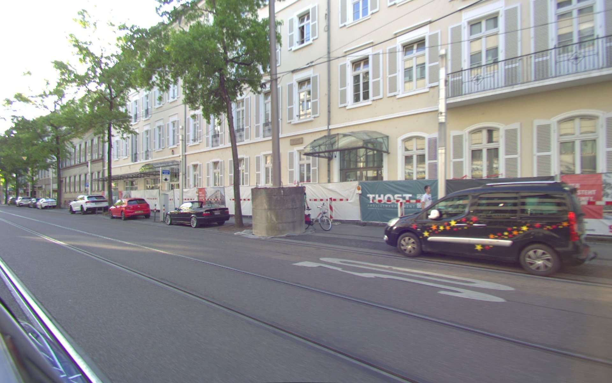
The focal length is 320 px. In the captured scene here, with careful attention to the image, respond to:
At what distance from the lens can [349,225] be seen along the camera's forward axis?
1477cm

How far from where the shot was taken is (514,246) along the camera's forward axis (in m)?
6.52

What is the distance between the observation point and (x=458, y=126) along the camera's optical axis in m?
12.4

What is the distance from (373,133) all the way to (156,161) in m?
23.1

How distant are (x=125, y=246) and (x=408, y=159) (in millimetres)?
11358

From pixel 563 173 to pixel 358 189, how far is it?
7046 millimetres

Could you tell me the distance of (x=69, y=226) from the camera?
17.0 metres

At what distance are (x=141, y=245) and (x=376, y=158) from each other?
10.4 m

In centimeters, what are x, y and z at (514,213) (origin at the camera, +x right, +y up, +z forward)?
(438, -46, 653)

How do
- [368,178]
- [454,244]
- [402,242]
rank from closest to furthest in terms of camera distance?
1. [454,244]
2. [402,242]
3. [368,178]

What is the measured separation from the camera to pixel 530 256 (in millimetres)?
6362

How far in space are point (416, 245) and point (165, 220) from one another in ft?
46.4

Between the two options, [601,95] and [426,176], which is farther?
[426,176]

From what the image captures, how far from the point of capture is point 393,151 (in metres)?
14.2

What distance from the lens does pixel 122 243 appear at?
10272 millimetres

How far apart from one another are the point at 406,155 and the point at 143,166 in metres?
27.6

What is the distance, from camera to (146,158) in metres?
32.3

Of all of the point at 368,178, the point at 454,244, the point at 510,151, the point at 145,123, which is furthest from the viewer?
the point at 145,123

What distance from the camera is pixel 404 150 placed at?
14074 mm

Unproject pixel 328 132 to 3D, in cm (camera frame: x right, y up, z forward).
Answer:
(144, 294, 1654)

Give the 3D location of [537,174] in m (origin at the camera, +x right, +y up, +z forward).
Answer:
(7.97, 0.52, 10.74)

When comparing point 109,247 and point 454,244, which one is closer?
point 454,244
